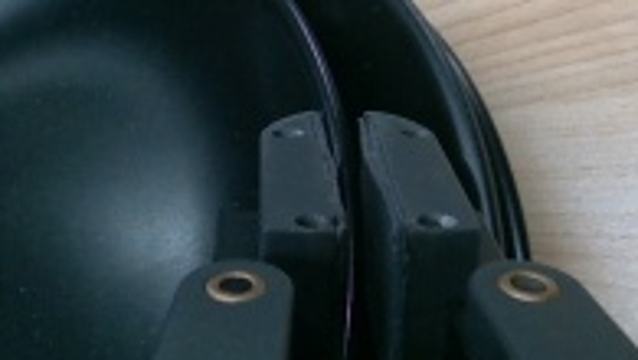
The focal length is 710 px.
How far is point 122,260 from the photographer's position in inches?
6.34

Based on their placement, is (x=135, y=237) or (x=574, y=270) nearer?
(x=574, y=270)

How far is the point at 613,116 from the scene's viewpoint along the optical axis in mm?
142

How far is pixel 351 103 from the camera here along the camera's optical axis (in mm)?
119

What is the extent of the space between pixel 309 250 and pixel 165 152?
92 mm

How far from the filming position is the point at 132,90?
171mm

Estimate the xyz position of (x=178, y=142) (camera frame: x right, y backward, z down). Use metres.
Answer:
(-0.032, -0.161, -0.009)

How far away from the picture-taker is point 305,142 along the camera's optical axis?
0.097 m

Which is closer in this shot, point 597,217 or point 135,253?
point 597,217

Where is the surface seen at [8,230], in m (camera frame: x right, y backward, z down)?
(-0.080, -0.179, 0.013)

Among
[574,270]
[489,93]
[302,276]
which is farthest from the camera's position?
[489,93]

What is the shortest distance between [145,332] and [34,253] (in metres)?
0.045

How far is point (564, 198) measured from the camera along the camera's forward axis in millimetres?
141

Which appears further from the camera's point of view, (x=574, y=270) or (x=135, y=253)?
(x=135, y=253)

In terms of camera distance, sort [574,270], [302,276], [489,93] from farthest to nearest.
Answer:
1. [489,93]
2. [574,270]
3. [302,276]

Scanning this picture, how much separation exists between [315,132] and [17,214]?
112 millimetres

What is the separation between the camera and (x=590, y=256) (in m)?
0.134

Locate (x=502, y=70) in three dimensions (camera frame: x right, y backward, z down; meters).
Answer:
(0.041, -0.160, -0.025)

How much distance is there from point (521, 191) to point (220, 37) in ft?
0.236

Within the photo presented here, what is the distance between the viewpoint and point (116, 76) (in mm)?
175

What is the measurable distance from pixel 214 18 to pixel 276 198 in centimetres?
8.5

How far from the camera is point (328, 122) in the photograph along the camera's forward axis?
0.343ft
